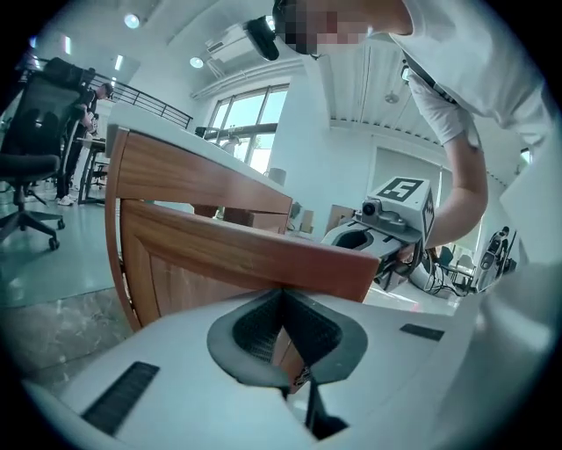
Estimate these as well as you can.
Is the surface at (218, 111) set back farther from the camera than the surface at (333, 106)? (yes/no) yes
Estimate the distance between the camera and the surface at (322, 172). Tell me briefly. Estimated at 289 cm.
From the camera, how far is the surface at (325, 159)? Tell me briefly. 285 cm, roughly.
What distance separates the surface at (349, 112) from the camera? Tell me briefly. 221 cm, roughly.
Based on this photo, what's the distance between the surface at (349, 112) and the surface at (301, 166)? Tell me briefly. Roughly 167 cm.
How far does the camera sit from the surface at (301, 166)? Answer in a sentence. That's 304 cm.
How far does the camera sit from the surface at (289, 152)? Tell me briefly. Approximately 312 cm.
what is distance between the surface at (218, 111) and the surface at (289, 152)
Tell me briefly. About 461 cm apart.
